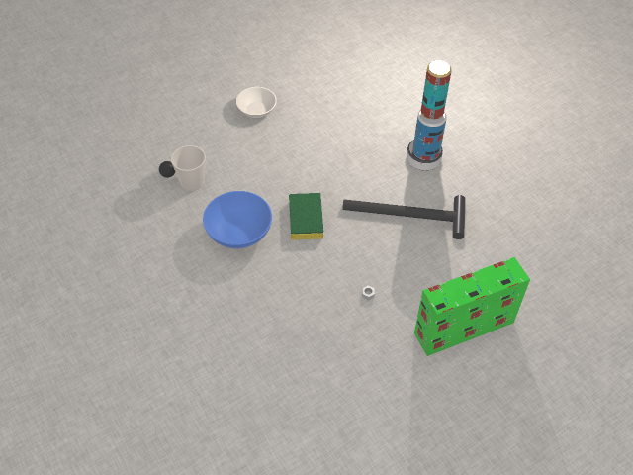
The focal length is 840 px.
How far does the camera sit from the bowl at 256,101? Answer in m. Roughly is fine. Answer in JSON. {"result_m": 2.2}
Less than 3 metres from the camera: is that where the sponge at 306,216 is? Answer in JSON. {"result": true}
How far is the sponge at 306,216 from the box at 470,306? Answer in m. Roughly is fine. Answer in JSON. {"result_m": 0.5}
What's the straight distance from the bowl at 256,101 over to the surface at 196,168? Answer in m. Roughly is fine. Answer in JSON. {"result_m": 0.3}
Is the distance from the camera to the surface at 57,88 greater than the distance to the box at 470,306? Answer in JSON. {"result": true}
Tell me how far into the scene the surface at 410,216 sits, measured from the camera. Answer in m. Roughly is fine. Answer in JSON. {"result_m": 1.9}
Estimate the camera's range to the surface at 219,230. Answer in m. Roughly is fine. Answer in JSON. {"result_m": 1.9}
